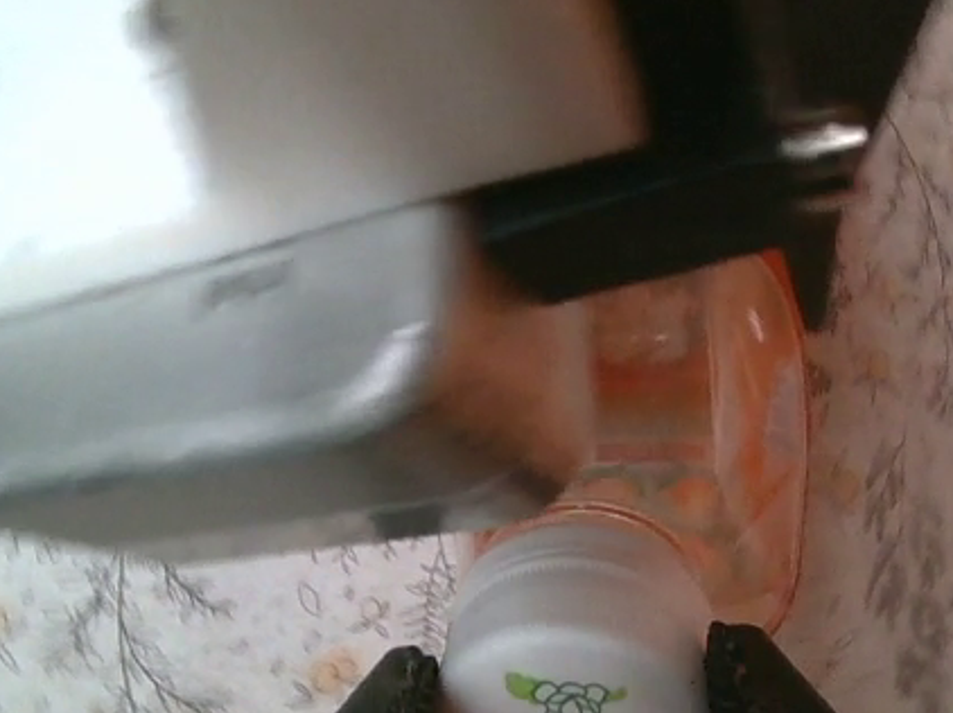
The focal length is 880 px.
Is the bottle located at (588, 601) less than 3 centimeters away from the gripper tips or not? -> yes
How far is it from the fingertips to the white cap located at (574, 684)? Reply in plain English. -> The straight-line distance between the gripper tips and the white cap located at (574, 684) is 13 millimeters.
